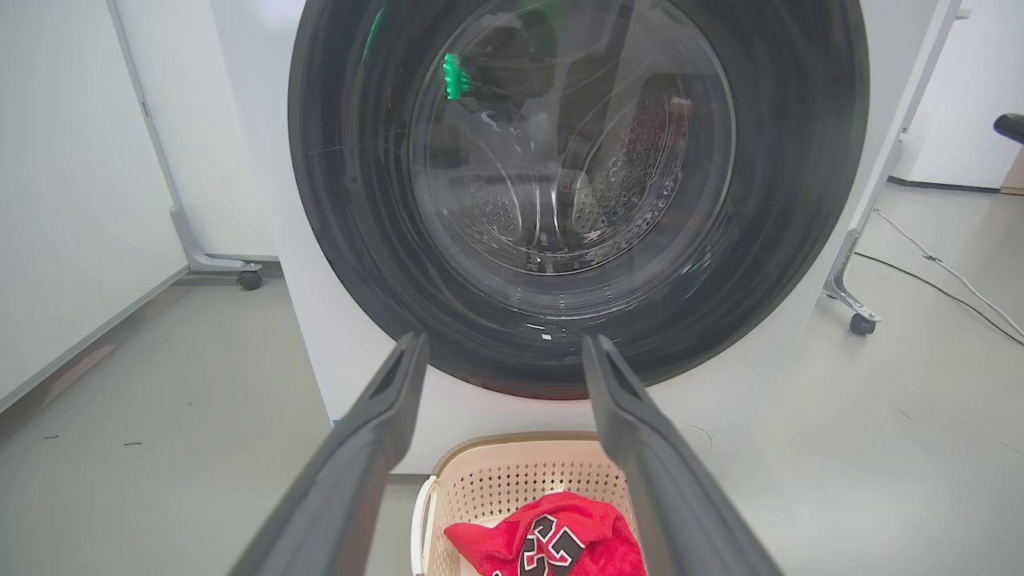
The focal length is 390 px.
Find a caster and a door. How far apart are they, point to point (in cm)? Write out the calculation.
Caster: pixel (860, 324), depth ≈ 99.3 cm
Door: pixel (344, 201), depth ≈ 34.7 cm
Difference across the image ≈ 106.6 cm
Depth difference = 99.3 - 34.7 = 64.6 cm
Straight-line distance = √(difference across the image² + depth difference²) = √(106.6² + 64.6²) = 124.6 cm
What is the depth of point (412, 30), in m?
0.305
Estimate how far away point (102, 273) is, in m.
0.775
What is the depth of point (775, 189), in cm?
33.2
